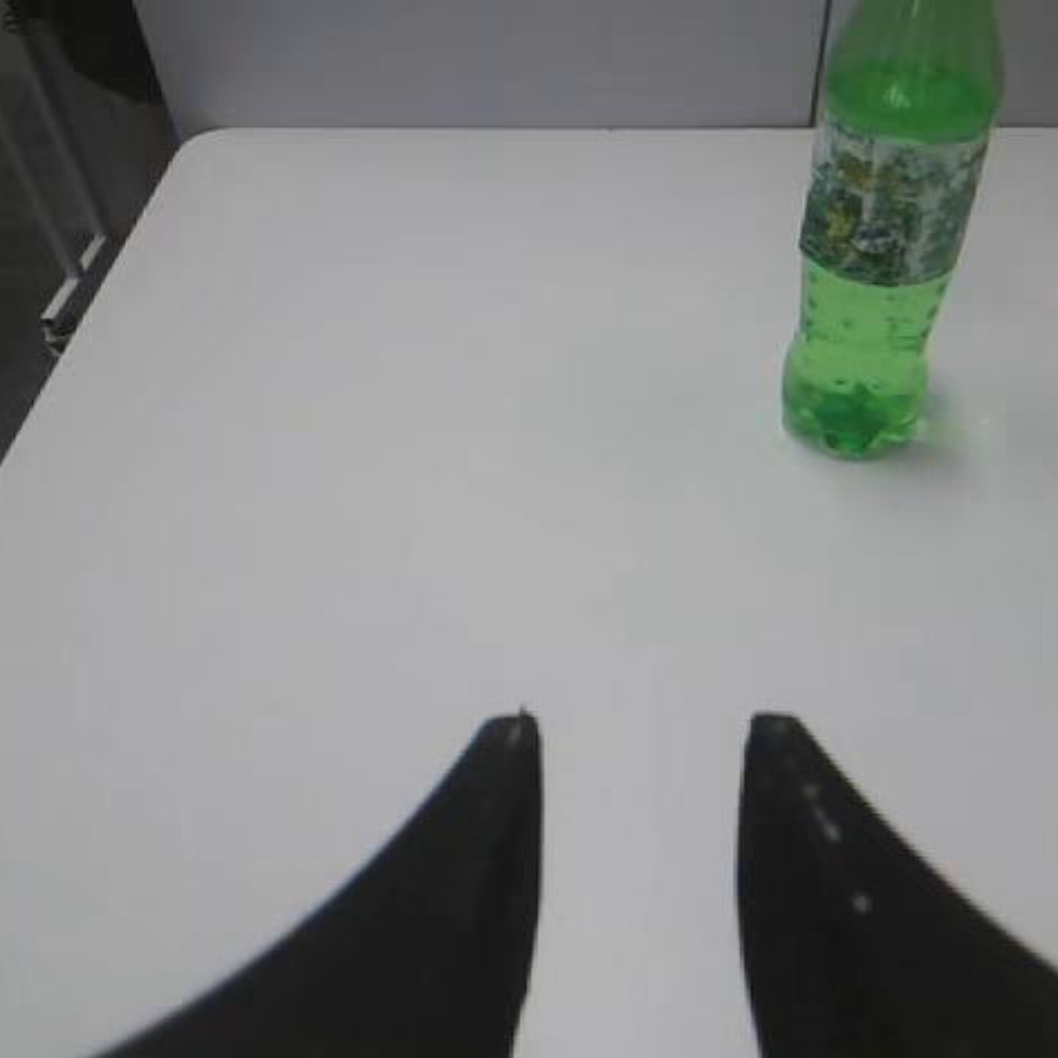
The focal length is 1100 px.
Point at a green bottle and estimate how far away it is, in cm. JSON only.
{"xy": [913, 72], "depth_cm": 37.5}
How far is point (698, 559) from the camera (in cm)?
46.1
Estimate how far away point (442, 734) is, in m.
0.400
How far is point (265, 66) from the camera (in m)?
0.663
